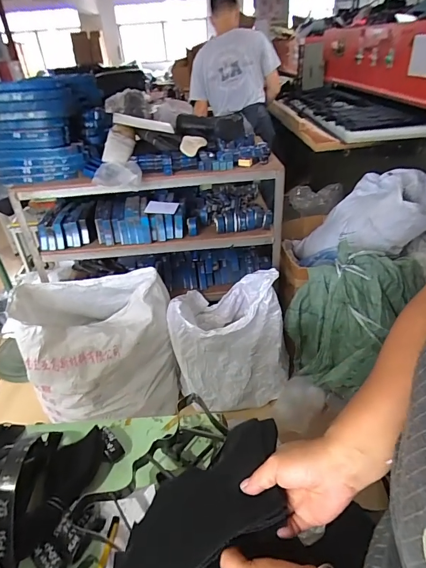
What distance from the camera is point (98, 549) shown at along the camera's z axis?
585mm

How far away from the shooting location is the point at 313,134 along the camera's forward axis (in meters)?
1.75

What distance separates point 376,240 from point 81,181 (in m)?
1.29

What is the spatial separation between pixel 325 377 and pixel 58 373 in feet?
3.58

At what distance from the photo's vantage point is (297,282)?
1566 millimetres

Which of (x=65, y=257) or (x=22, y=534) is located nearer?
(x=22, y=534)

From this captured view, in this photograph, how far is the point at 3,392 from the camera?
5.965ft

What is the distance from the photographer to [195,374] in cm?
159.0

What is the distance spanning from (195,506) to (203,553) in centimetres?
4.8

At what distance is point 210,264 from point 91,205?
61.5cm

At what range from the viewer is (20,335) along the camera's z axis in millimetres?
1293

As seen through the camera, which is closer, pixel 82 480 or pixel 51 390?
pixel 82 480

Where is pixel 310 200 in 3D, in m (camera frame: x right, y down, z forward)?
(0.747, -0.636, 2.743)

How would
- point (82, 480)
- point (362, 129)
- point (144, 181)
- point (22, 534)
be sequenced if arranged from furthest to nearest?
point (362, 129) → point (144, 181) → point (82, 480) → point (22, 534)

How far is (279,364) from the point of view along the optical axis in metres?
1.65

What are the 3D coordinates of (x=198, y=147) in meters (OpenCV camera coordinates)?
(-0.058, -0.563, 1.476)

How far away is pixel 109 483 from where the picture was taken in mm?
689

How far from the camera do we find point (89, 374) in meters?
1.39

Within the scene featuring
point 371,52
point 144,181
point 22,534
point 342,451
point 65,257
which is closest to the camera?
point 342,451

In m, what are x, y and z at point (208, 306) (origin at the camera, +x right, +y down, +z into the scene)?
(-0.019, 0.108, 1.699)

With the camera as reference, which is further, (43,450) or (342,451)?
(43,450)

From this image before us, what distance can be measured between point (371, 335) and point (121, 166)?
116.4 cm

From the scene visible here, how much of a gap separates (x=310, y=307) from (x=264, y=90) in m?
1.62
